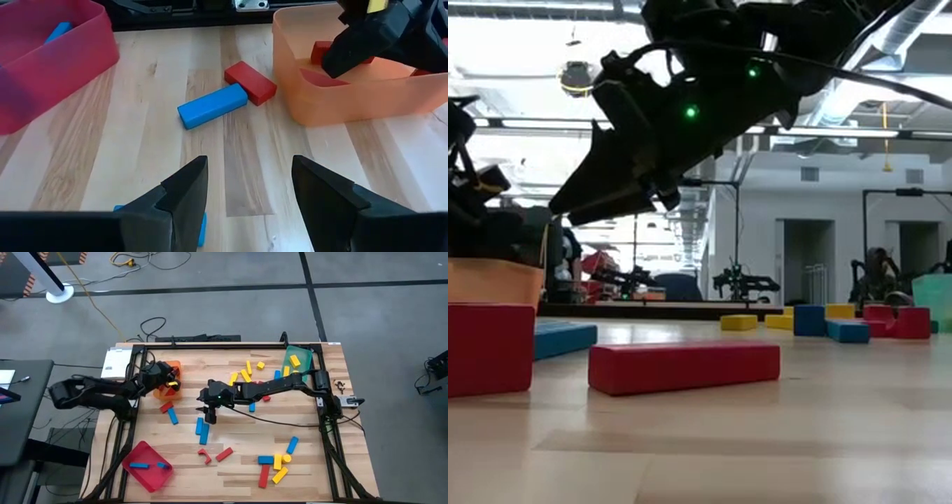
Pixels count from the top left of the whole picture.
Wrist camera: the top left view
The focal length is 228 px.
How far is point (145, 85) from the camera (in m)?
0.287
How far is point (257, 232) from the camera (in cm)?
18.5
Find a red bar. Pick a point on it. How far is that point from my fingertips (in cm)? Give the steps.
Where the fingertips would meet: pixel (249, 166), depth ~ 10.9 cm
Red bar: pixel (250, 82), depth ~ 26.4 cm
Ahead = object depth - fingertip depth = 26.4 - 10.9 = 15.5 cm
Right of the fingertips ~ 1.6 cm
Down from the fingertips ~ -7.0 cm
Straight-line distance = sqrt(ahead**2 + right**2 + down**2) = sqrt(15.5**2 + 1.6**2 + (-7.0)**2) = 17.1 cm
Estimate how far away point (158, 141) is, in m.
0.240
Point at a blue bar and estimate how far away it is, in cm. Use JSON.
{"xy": [212, 106], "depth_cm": 24.6}
